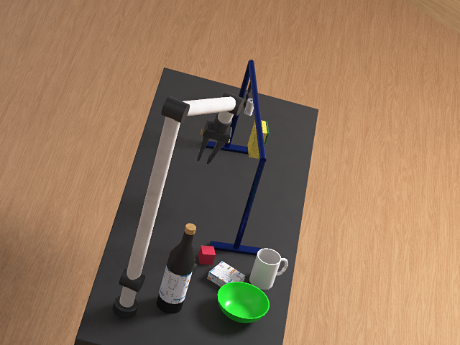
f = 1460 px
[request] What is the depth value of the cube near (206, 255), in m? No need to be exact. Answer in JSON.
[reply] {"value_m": 4.4}
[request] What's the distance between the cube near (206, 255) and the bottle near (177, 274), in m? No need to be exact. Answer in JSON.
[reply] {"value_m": 0.3}
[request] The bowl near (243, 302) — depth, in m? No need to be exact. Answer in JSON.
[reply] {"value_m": 4.3}
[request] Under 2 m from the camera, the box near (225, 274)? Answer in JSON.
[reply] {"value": false}
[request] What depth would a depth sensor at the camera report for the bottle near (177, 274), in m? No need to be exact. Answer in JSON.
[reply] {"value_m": 4.1}
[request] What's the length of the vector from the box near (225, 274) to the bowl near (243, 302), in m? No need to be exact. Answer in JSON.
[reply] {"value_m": 0.1}
